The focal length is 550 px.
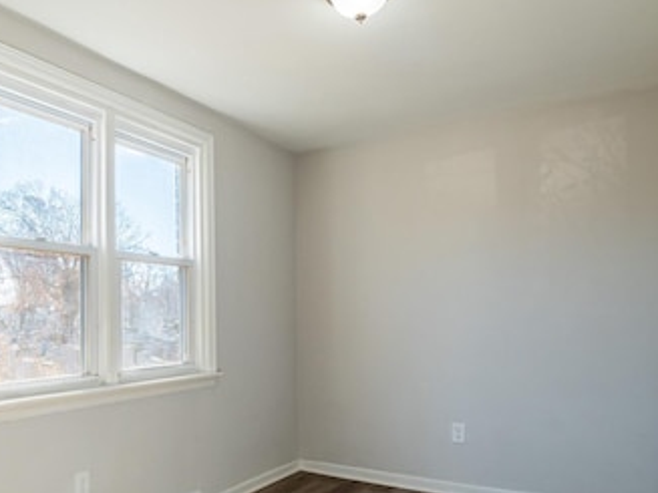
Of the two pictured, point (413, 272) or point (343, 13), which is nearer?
point (343, 13)

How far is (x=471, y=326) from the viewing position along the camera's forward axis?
391cm

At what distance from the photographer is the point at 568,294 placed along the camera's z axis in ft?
12.2

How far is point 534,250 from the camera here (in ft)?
12.5

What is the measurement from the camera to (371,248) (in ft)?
14.0

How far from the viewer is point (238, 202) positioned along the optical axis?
384 cm

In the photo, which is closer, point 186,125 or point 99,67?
point 99,67

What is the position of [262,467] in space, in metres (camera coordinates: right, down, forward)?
(-0.49, 1.62, 3.84)

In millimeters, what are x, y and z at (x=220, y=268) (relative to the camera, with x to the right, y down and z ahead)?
(-733, 151, 3595)

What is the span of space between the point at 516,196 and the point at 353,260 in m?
1.17

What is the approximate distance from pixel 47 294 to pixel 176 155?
1.30 meters

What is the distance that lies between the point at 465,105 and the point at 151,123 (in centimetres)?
197

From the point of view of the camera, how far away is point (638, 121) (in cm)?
370

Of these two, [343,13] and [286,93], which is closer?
[343,13]

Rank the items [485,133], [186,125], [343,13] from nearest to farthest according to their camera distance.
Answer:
[343,13] < [186,125] < [485,133]

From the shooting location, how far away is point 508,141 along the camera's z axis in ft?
13.0

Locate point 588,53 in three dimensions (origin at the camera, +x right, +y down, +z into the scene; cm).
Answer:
(124, -93, 317)

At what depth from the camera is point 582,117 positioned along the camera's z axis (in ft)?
12.5

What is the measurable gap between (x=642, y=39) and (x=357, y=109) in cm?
145

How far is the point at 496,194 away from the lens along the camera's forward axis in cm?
394

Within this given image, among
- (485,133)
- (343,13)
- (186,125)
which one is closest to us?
(343,13)

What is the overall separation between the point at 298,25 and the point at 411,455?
291 centimetres

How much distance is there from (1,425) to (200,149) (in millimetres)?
2068
